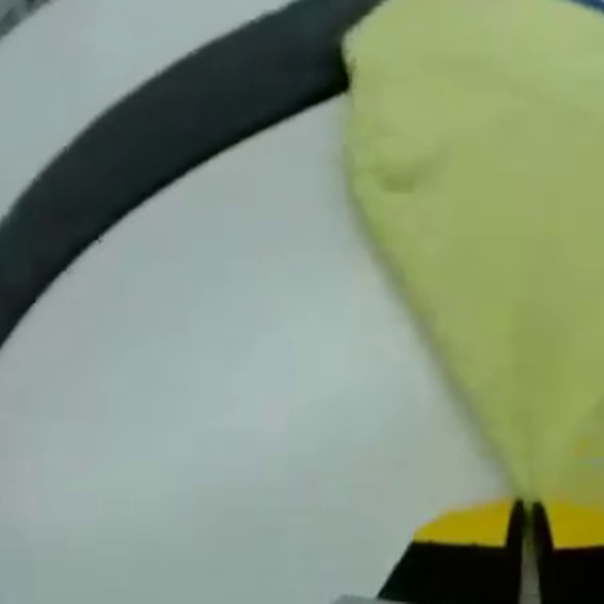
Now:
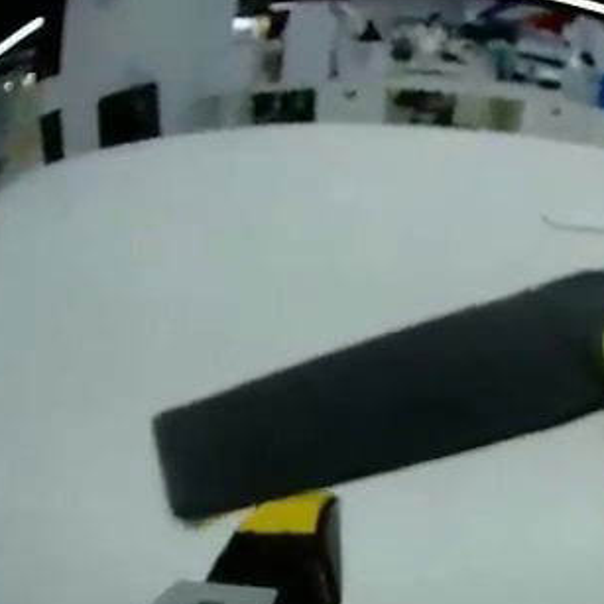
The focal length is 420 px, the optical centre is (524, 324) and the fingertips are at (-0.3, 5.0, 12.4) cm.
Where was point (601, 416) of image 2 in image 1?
[327, 105]
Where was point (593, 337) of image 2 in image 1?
[333, 33]
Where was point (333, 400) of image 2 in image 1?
[51, 197]
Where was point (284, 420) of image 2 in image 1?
[13, 246]
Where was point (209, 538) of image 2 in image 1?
out of view
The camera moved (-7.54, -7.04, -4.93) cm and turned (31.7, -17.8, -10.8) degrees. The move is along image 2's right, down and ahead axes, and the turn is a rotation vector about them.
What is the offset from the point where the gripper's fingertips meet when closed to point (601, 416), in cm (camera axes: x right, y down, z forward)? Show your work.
In image 1: (327, 105)
Lens distortion: too large to triangulate
Depth ≈ 28.1 cm
Right of the camera ≈ 5.3 cm
Down from the camera ≈ 6.3 cm
From the fingertips = (right, down, depth) − fingertips = (5.3, 6.3, 28.1) − (-0.3, 5.0, 12.4) = (5.6, 1.3, 15.7) cm
Between the fingers? no
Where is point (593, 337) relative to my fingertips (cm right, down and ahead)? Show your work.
In image 1: (333, 33)
Lens distortion: too large to triangulate
Depth ≈ 34.9 cm
Right of the camera = (x − centre x) × depth ÷ focal length = (593 − 524) × 34.9 ÷ 420 = 5.7 cm
Down from the camera = (y − centre y) × depth ÷ focal length = (337 − 324) × 34.9 ÷ 420 = 1.1 cm
From the fingertips = (right, down, depth) − fingertips = (5.7, 1.1, 34.9) − (-0.3, 5.0, 12.4) = (6.0, -3.9, 22.5) cm
Between the fingers? no
